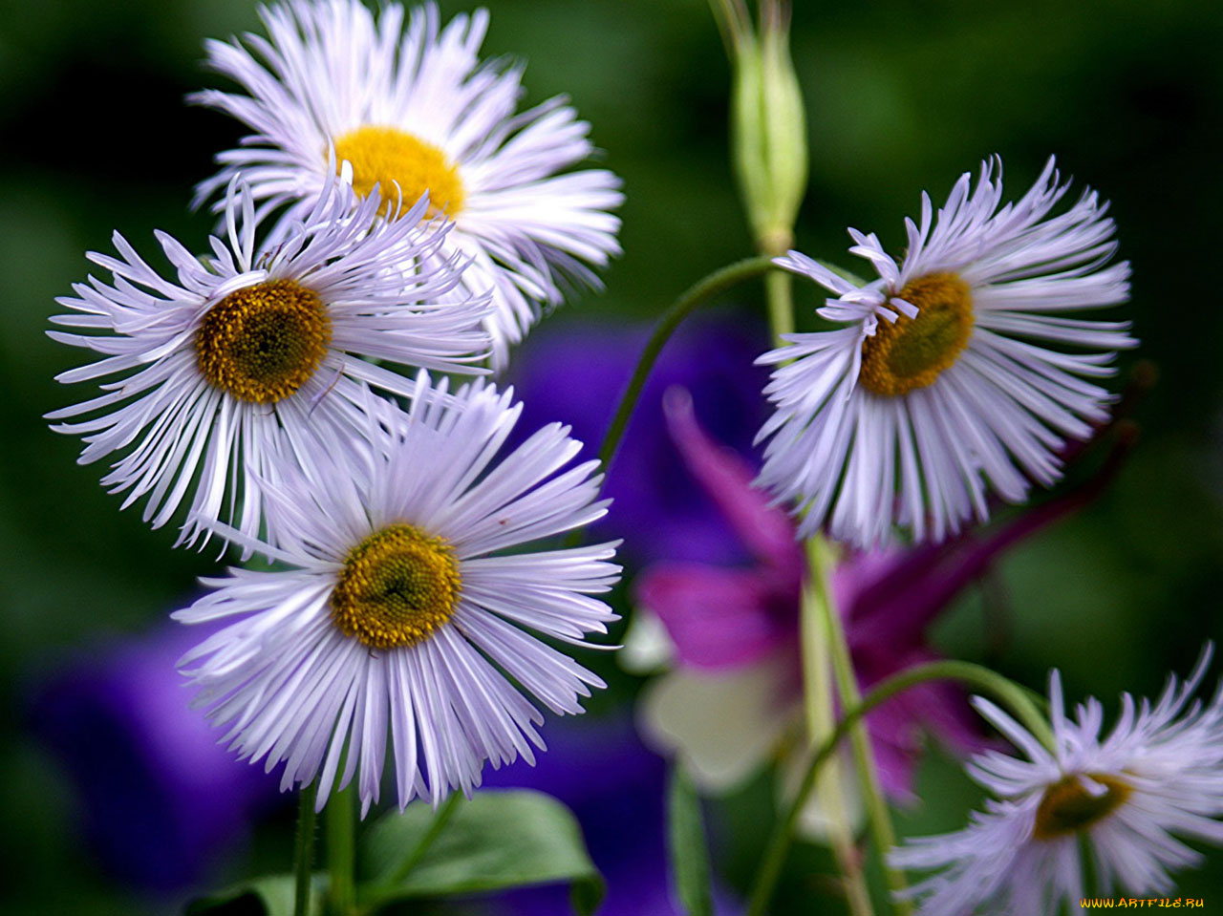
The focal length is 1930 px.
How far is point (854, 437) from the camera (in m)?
0.209
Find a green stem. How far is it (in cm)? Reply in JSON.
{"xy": [859, 731], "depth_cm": 22.8}
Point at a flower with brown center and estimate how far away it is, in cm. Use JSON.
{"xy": [410, 603], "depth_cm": 19.1}
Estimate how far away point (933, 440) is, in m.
0.212
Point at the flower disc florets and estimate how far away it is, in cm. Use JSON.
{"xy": [263, 340], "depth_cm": 19.2}
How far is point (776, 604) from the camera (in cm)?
27.7
